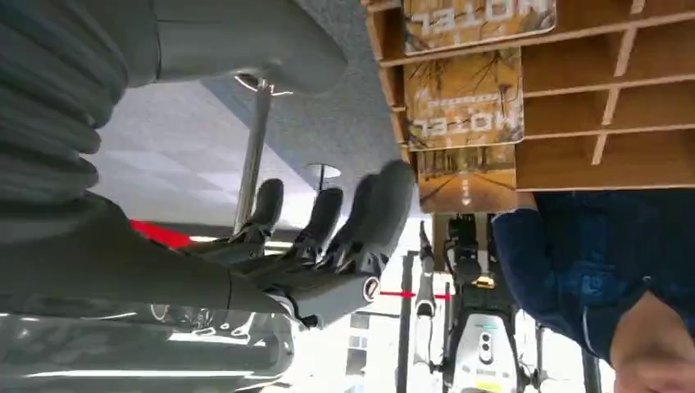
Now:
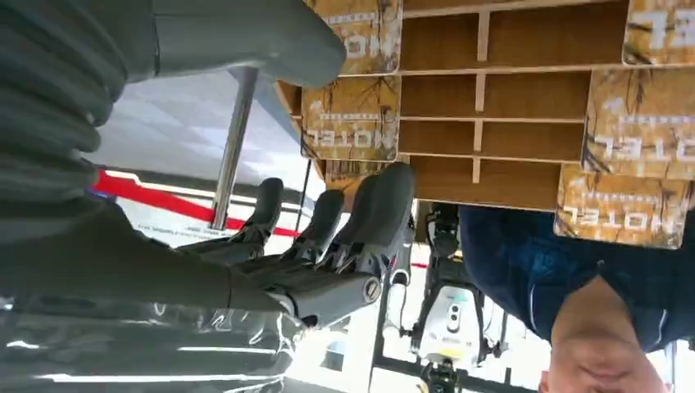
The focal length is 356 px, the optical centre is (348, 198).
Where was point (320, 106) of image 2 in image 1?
[427, 93]
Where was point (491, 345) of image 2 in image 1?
[528, 375]
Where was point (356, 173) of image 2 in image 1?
[454, 170]
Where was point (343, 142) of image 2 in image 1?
[458, 129]
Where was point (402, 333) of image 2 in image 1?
[432, 368]
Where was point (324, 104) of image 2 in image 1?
[432, 91]
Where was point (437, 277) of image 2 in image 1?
[462, 305]
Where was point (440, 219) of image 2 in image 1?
[459, 245]
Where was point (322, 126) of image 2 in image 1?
[431, 114]
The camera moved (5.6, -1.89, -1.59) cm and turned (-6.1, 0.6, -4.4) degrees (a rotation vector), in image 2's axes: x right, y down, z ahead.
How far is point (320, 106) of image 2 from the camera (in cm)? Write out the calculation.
Match in image 1: (427, 93)
Lens distortion: small
Without the rotation = (427, 93) rotated by (6.1, -0.6, 4.4) degrees = (436, 57)
Disparity in x = 436 − 320 = 116 px
Pixels from centre = 436 − 348 = 88 px
Depth = (focal length × move right − pixels from centre × move ahead) ÷ disparity = (356 × 5.6 − 88 × (-1.59)) ÷ 116 = (1993.6 − (-139.92)) ÷ 116 = 2133.52 ÷ 116 = 18.4 cm
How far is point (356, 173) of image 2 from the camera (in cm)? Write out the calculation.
Match in image 1: (454, 170)
Lens distortion: small
Without the rotation = (454, 170) rotated by (6.1, -0.6, 4.4) degrees = (455, 140)
Disparity in x = 455 − 356 = 99 px
Pixels from centre = 455 − 348 = 107 px
Depth = (focal length × move right − pixels from centre × move ahead) ÷ disparity = (356 × 5.6 − 107 × (-1.59)) ÷ 99 = (1993.6 − (-170.13)) ÷ 99 = 2163.73 ÷ 99 = 21.9 cm
